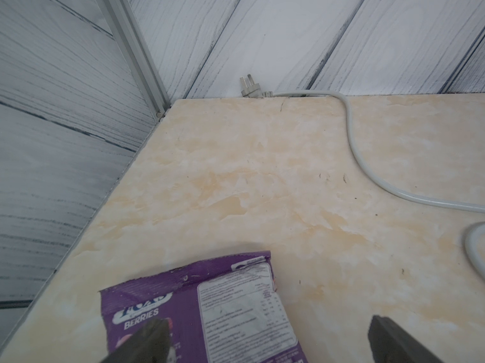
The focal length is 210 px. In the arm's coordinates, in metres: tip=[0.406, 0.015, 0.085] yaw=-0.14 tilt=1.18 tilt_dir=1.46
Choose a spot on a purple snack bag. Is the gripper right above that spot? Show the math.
Purple snack bag: pixel (214, 314)
Going straight down, the gripper lands at: (264, 337)
Error right in the image ≈ -0.033 m
Error up in the image ≈ 0.013 m
Image right, in the arm's axes = (cos(yaw), sin(yaw)) = (cos(-0.14), sin(-0.14)) = (0.990, -0.140)
Image up, in the arm's axes = (-sin(yaw), cos(yaw)) = (0.140, 0.990)
Move = error right × image right + error up × image up = -0.033 × (0.990, -0.140) + 0.013 × (0.140, 0.990) = (-0.031, 0.017) m
New position = tip + move = (0.406, 0.015) + (-0.031, 0.017) = (0.375, 0.032) m
Distance to move = √((-0.031)² + 0.017²) = 0.035 m
Lined up (within 0.02 m)? 0.035 ≥ 0.02, so no
